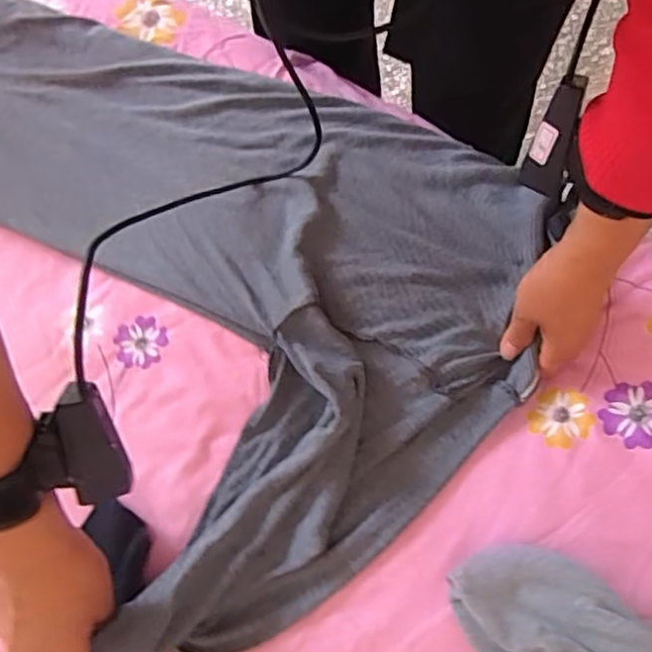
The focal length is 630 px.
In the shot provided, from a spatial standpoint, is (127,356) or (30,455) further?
(127,356)

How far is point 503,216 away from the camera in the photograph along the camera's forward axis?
544 millimetres

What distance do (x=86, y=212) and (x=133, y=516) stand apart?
282mm

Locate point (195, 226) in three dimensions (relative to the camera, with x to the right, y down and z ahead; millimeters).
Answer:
(-108, -81, 595)

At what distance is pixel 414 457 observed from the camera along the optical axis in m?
0.495

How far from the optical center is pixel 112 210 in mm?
626

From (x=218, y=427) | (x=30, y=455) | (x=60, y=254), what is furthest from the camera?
(x=60, y=254)

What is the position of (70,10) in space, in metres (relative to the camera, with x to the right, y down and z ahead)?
(-0.241, -0.301, 0.718)

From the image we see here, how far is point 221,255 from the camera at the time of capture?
0.578 meters

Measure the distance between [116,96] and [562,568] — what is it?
57.5cm

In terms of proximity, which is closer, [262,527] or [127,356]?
[262,527]

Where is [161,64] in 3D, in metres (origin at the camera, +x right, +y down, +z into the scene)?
(-0.145, -0.236, 0.662)

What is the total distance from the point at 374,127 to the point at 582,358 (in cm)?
28.1

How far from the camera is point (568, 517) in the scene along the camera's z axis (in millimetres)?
446

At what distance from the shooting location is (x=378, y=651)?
17.74 inches

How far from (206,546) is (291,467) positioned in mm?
86

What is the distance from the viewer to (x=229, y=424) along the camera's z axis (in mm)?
540

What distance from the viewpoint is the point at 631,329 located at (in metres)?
0.492

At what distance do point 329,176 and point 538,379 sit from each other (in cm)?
25.8

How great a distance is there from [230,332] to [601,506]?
0.337m

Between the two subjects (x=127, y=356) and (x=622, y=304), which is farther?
(x=127, y=356)

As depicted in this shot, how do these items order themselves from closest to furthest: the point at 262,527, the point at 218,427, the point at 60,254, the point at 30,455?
the point at 30,455
the point at 262,527
the point at 218,427
the point at 60,254

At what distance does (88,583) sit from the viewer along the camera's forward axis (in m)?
0.423
